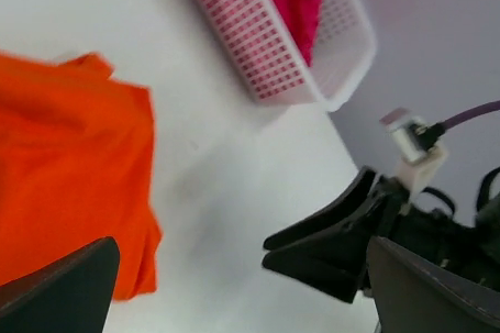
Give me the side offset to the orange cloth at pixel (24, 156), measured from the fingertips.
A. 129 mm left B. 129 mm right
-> A
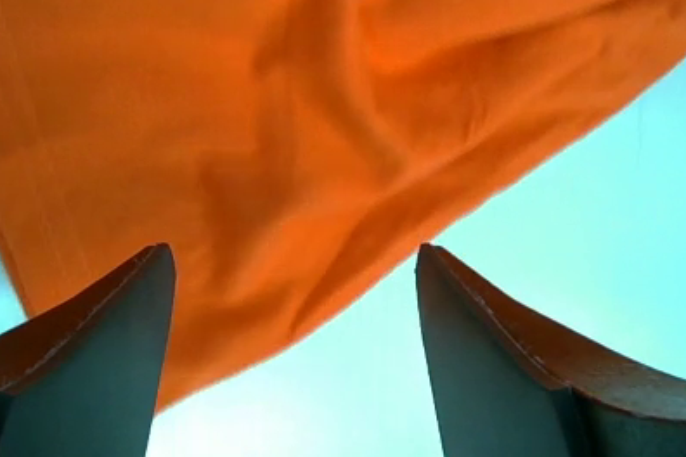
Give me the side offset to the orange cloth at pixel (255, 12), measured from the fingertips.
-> 10 mm left
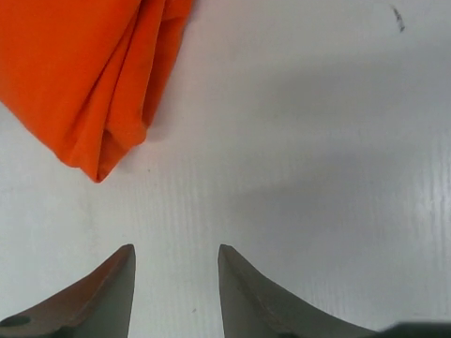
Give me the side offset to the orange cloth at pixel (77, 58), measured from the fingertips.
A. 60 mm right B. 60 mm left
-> B
